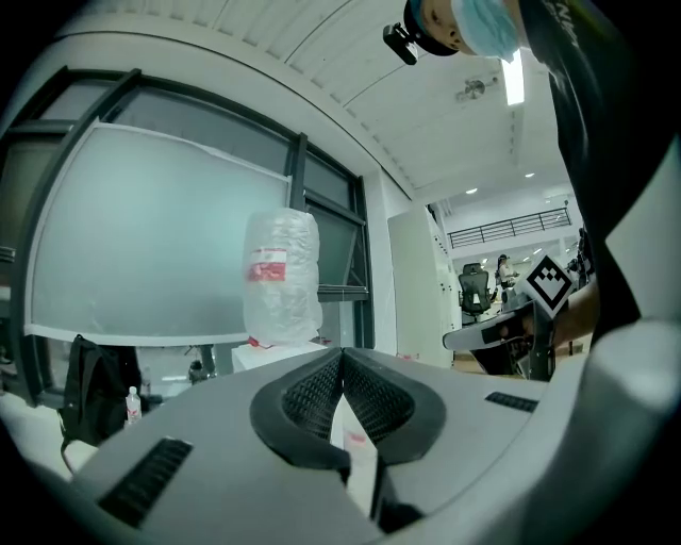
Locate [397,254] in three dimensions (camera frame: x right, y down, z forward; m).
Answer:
(0.591, -0.179, 1.625)

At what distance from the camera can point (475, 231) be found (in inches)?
251.04

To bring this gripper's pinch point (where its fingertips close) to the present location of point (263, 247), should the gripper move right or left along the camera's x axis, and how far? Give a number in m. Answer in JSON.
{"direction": "left", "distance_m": 0.258}

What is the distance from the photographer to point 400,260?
1.593 meters

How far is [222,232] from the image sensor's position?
0.862 meters

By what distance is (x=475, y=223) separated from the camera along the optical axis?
610.9 cm

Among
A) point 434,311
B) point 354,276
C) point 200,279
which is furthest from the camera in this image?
point 354,276

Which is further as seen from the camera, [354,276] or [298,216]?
[354,276]

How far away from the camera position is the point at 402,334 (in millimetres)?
1453

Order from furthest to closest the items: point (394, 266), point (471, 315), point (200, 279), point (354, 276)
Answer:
point (471, 315) > point (354, 276) > point (394, 266) > point (200, 279)

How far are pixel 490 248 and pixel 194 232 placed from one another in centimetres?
950.3

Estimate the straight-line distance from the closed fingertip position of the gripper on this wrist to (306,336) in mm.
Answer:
442

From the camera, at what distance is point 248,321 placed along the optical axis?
0.477 metres

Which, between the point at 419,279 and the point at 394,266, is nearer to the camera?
the point at 419,279

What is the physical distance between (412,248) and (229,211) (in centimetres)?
158.9

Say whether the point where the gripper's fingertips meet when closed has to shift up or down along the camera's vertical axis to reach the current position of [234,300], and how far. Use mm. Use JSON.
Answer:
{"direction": "down", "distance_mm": 125}

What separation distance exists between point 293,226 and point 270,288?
22.3 centimetres

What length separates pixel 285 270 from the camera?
48.6 cm

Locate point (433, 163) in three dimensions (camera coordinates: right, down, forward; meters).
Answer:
(1.560, -1.837, 2.180)

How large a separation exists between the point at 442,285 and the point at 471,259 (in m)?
7.466

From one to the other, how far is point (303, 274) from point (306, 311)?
12.4cm

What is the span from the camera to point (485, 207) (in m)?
5.666

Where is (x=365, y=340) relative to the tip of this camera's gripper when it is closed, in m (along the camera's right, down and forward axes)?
(0.267, 0.721, 1.612)

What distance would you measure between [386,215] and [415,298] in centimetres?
100.1

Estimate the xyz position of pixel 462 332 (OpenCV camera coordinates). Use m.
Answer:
(0.165, 0.083, 0.180)

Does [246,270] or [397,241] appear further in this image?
[397,241]

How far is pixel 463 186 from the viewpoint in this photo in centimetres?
230.9
